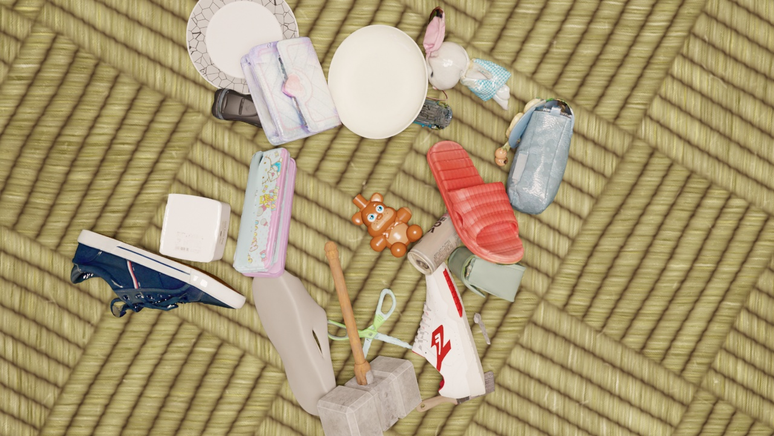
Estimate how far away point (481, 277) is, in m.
0.894
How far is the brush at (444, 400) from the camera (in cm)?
99.0
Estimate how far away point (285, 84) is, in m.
0.873
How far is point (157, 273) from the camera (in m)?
0.862
